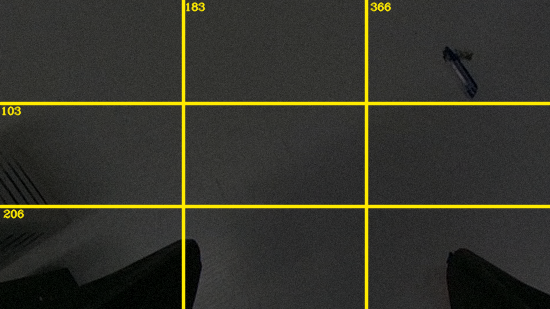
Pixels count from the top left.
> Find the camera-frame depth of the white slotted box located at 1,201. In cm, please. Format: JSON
{"value_cm": 28.5}
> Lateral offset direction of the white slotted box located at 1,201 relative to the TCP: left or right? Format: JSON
{"value": "left"}
